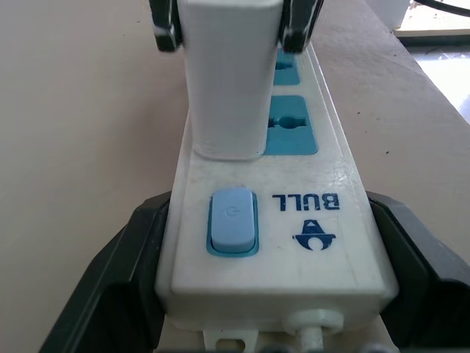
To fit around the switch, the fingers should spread 1.1 cm.
